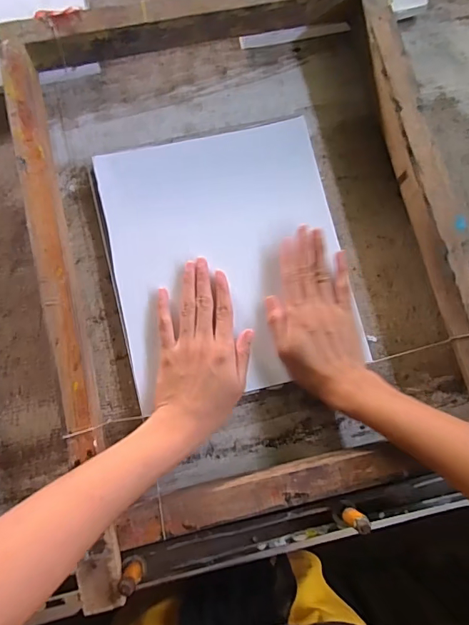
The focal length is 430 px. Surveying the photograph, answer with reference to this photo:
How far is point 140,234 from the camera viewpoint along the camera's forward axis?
43.6 cm

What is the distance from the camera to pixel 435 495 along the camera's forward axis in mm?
401

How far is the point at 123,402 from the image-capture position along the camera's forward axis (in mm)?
413

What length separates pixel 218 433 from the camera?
415 mm

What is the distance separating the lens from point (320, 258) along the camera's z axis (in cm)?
43.3

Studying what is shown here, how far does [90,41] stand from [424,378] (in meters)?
0.481

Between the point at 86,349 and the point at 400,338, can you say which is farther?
the point at 400,338

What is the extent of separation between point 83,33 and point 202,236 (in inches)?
9.26

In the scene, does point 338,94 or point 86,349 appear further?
point 338,94

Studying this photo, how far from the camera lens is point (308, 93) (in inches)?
19.37

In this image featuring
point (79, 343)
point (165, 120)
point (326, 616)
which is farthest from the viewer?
point (165, 120)

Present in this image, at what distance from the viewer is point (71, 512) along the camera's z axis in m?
0.274

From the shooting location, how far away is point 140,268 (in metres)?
0.429

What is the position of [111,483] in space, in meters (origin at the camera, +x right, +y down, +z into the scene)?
(-0.088, 0.122, 0.302)

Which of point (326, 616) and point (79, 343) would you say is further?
point (326, 616)

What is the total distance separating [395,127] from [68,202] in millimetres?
344

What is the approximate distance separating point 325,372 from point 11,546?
26.9cm

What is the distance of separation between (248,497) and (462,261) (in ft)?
0.947

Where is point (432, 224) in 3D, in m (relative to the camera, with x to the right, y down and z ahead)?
(0.188, -0.083, 0.424)

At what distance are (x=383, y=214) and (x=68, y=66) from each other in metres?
0.373

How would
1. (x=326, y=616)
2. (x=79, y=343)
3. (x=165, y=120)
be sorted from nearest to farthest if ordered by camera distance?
(x=79, y=343) → (x=326, y=616) → (x=165, y=120)

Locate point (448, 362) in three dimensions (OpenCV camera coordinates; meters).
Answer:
(0.211, 0.050, 0.443)

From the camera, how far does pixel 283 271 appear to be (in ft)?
1.394
